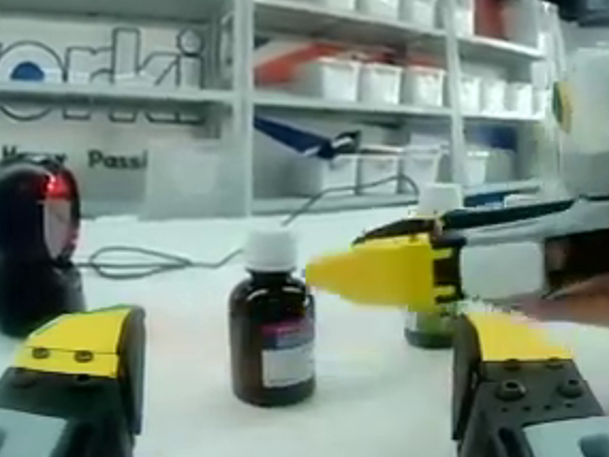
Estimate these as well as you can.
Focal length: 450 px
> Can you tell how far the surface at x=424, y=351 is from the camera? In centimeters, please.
30.9
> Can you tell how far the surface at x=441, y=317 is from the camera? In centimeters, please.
30.3
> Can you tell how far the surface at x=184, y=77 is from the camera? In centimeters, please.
161.4
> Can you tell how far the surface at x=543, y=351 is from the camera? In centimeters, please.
8.8
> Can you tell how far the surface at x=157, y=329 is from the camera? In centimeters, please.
36.1
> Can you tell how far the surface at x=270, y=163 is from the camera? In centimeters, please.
165.4
